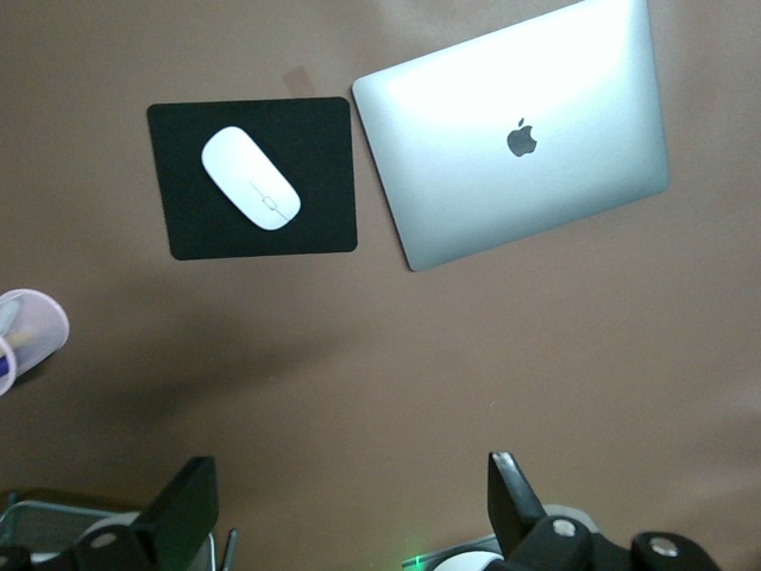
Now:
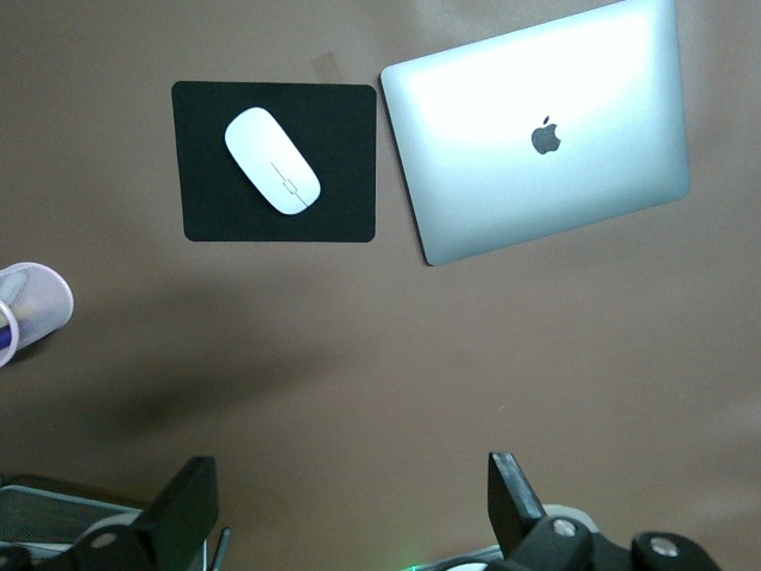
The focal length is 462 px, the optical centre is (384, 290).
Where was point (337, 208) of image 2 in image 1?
[318, 221]
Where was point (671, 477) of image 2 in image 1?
[662, 462]
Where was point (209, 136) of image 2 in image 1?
[187, 157]
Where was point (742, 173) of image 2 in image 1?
[722, 163]
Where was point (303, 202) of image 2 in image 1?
[284, 217]
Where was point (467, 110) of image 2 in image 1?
[442, 116]
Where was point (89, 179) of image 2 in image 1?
[73, 205]
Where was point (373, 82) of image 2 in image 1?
[346, 94]
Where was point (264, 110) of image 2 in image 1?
[239, 128]
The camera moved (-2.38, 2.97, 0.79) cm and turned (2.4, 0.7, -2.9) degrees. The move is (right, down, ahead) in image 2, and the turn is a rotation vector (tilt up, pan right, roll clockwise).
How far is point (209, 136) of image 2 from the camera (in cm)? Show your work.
Same point in image 1: (187, 157)
Lens distortion: small
With the camera's turn undone = (187, 157) rotated by (-2.4, -0.7, 2.9) degrees = (189, 167)
Shift in y = 167 − 136 = 31 px
Pixels from centre = 167 − 290 = -123 px
Depth = (focal length × move down − pixels from centre × move ahead) / shift = (462 × 2.97 − (-123) × 0.79) / 31 = (1372.14 − (-97.17)) / 31 = 1469.31 / 31 = 47.4 cm
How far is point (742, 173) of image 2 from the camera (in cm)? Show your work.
Same point in image 1: (722, 163)
Lens distortion: small
With the camera's turn undone = (722, 163) rotated by (-2.4, -0.7, 2.9) degrees = (716, 201)
Shift in y = 201 − 173 = 28 px
Pixels from centre = 201 − 290 = -89 px
Depth = (focal length × move down − pixels from centre × move ahead) / shift = (462 × 2.97 − (-89) × 0.79) / 28 = (1372.14 − (-70.31)) / 28 = 1442.45 / 28 = 51.5 cm
